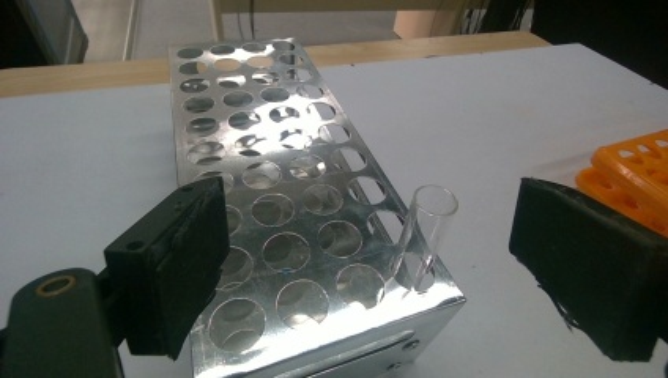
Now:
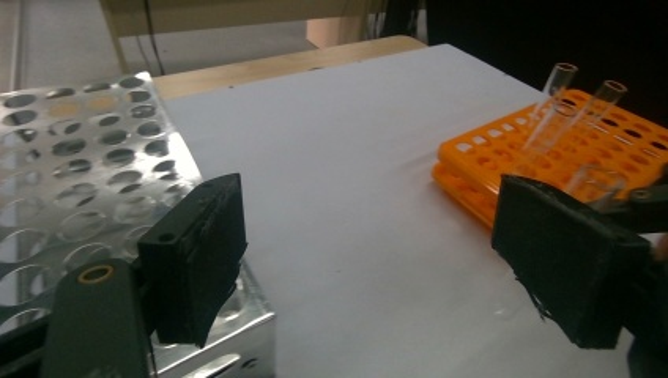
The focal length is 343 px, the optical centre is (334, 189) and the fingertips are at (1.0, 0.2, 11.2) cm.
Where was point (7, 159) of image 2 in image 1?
[187, 105]
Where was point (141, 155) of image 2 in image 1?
[304, 115]
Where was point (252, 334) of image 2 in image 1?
[441, 314]
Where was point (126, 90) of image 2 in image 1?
[280, 52]
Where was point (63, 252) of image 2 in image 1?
[249, 198]
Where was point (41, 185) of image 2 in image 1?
[220, 131]
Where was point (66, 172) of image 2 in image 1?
[240, 122]
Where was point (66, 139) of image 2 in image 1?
[235, 91]
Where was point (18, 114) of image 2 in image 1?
[190, 64]
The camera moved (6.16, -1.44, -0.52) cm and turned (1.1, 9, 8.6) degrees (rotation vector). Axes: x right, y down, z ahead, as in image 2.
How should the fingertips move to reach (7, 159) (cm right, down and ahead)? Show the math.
Match in image 1: (187, 105)
Lens distortion: small
Without the rotation = (187, 105) rotated by (-1.1, -9, -8.6) degrees = (107, 134)
Parallax in x = 107 - 7 = 100 px
Pixels from centre = 107 - 334 = -227 px
Depth = (focal length * move right - pixels from centre * move ahead) / parallax = (343 * 6.16 - (-227) * (-0.52)) / 100 = (2112.88 - 118.04) / 100 = 1994.84 / 100 = 19.9 cm
Right of the camera = (x - centre x) * depth / focal length = (7 - 334) * 19.9 / 343 = -19.0 cm
Down from the camera = (y - centre y) * depth / focal length = (159 - 189) * 19.9 / 343 = -1.7 cm
Offset = (right, down, depth) - fingertips = (-19.0, -1.7, 19.9) - (1.0, 0.2, 11.2) = (-20.0, -1.9, 8.7) cm
If I closed now, would that point be between the fingertips? no
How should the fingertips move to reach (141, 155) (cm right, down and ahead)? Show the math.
Match in image 1: (304, 115)
Lens distortion: small
Without the rotation = (304, 115) rotated by (-1.1, -9, -8.6) degrees = (238, 129)
Parallax in x = 238 - 141 = 97 px
Pixels from centre = 238 - 334 = -96 px
Depth = (focal length * move right - pixels from centre * move ahead) / parallax = (343 * 6.16 - (-96) * (-0.52)) / 97 = (2112.88 - 49.92) / 97 = 2062.96 / 97 = 21.3 cm
Right of the camera = (x - centre x) * depth / focal length = (141 - 334) * 21.3 / 343 = -12.0 cm
Down from the camera = (y - centre y) * depth / focal length = (155 - 189) * 21.3 / 343 = -2.1 cm
Offset = (right, down, depth) - fingertips = (-12.0, -2.1, 21.3) - (1.0, 0.2, 11.2) = (-13.0, -2.3, 10.1) cm
If I closed now, would that point be between the fingertips? no
